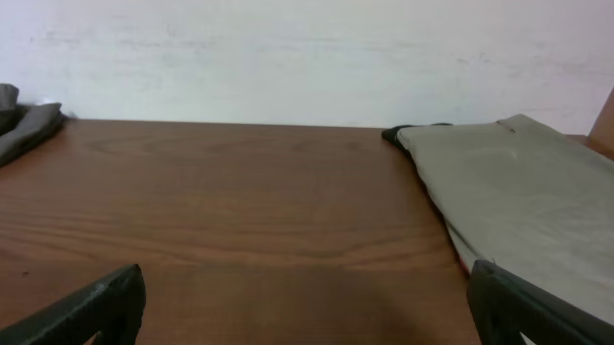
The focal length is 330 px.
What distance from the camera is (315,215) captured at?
389 mm

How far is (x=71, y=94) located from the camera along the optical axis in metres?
0.579

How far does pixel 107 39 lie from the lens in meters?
0.527

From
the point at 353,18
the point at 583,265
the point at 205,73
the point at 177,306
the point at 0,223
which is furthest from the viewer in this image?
the point at 205,73

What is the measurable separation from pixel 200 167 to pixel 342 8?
319 mm

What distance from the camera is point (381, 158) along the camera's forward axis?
512 mm

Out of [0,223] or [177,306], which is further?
[0,223]

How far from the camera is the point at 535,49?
52.4cm

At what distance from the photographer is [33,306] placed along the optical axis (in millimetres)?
270

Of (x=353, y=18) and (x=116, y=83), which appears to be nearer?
(x=353, y=18)

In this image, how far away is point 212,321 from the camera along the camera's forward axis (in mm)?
268

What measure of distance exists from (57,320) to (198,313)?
0.753 feet

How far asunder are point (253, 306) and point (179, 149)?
31.8 cm

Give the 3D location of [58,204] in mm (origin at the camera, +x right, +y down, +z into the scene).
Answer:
(-297, 38, 387)

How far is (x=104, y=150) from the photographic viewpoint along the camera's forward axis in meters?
0.503

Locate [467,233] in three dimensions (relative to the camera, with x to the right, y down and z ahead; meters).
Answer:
(0.172, 0.066, 0.354)

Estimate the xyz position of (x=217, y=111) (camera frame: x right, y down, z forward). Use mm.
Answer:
(-160, -110, 586)

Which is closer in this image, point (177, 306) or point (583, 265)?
point (177, 306)

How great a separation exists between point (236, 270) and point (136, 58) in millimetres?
425

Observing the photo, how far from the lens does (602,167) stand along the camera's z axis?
0.463 m

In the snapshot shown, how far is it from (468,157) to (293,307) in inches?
13.11

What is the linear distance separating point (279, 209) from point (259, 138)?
0.639ft

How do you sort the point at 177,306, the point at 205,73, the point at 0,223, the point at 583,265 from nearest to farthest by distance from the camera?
the point at 177,306 → the point at 583,265 → the point at 0,223 → the point at 205,73
